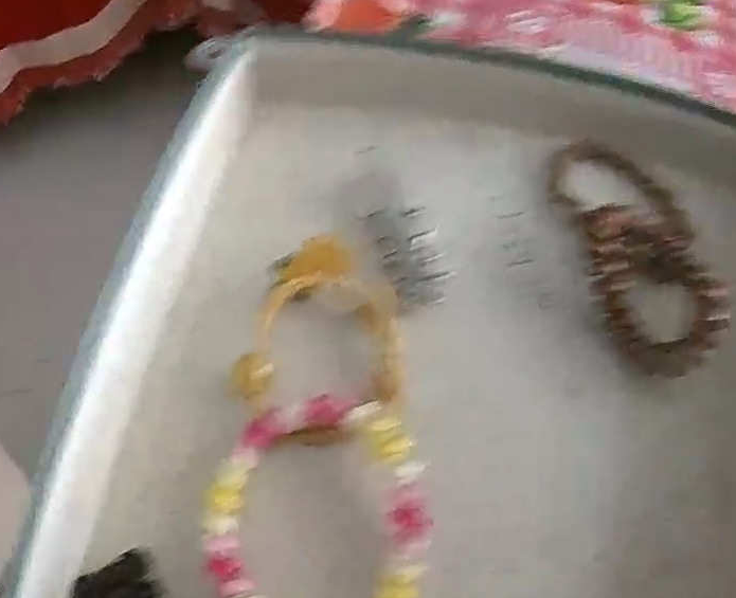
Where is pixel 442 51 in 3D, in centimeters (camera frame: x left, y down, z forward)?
(-2.8, -9.4, 23.2)

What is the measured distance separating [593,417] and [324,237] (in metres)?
0.10

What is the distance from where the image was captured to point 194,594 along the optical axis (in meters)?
0.17

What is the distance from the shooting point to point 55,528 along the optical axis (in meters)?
0.16

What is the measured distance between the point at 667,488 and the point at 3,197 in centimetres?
107.4

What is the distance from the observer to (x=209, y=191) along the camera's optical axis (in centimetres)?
23.4

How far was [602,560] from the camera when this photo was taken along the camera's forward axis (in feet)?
0.55

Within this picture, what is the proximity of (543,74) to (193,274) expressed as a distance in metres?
0.15

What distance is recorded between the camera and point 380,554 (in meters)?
0.17

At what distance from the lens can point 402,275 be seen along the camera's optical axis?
0.687 feet

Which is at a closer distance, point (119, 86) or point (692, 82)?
point (692, 82)

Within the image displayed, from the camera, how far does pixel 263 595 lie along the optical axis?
0.539ft

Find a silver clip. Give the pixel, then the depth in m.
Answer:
[408, 247], 0.212 m

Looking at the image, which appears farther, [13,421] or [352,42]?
[13,421]

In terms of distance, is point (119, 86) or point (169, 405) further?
point (119, 86)

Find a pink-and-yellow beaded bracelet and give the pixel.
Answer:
(318, 525)

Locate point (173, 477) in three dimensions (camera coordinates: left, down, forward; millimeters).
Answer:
(58, 52, 184)

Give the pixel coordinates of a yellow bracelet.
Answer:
[318, 325]

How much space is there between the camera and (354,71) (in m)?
0.24

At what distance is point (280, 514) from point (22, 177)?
3.316ft
